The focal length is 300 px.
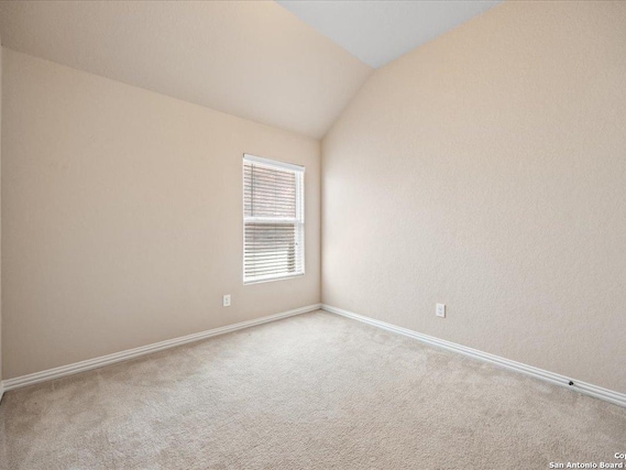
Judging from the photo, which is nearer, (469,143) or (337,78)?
(469,143)

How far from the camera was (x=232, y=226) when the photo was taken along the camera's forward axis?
3222 mm

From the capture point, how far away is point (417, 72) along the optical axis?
9.44 feet

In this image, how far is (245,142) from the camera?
3.27 metres

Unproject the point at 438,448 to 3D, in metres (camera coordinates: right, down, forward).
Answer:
(0.64, 1.08, 1.48)

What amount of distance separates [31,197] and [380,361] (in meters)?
2.89

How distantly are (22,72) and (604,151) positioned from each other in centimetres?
396

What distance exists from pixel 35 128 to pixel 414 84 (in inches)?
124

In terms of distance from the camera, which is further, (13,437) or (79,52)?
(79,52)

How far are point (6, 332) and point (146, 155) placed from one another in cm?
159

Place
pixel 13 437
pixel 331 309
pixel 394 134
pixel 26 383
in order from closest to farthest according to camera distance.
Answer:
1. pixel 13 437
2. pixel 26 383
3. pixel 394 134
4. pixel 331 309

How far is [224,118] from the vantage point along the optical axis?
3.11 meters

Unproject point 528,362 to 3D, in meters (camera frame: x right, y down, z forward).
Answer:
(1.65, 0.97, 2.19)

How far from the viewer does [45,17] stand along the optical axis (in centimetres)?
202

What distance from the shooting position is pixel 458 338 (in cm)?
261

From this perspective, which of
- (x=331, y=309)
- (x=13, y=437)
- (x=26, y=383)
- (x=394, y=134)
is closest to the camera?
(x=13, y=437)

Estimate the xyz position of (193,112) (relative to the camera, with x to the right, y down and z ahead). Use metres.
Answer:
(-1.14, -1.17, 2.89)

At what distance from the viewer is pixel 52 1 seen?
198cm

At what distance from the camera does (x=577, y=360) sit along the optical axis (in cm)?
198

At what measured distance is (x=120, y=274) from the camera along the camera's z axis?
8.33 ft

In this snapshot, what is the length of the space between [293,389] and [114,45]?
2.84 meters

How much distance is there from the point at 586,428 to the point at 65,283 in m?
3.53

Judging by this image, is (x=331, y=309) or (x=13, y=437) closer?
(x=13, y=437)
